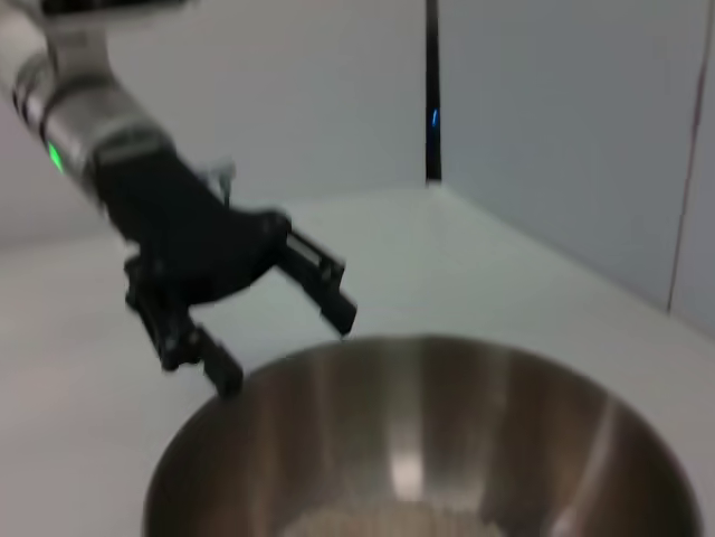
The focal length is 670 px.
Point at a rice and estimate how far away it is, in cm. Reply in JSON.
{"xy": [391, 519], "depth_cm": 36.9}
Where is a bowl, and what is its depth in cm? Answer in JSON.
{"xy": [489, 431], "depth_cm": 36.8}
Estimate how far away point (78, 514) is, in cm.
39.8
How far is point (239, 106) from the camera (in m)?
0.795
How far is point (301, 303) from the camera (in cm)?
61.7
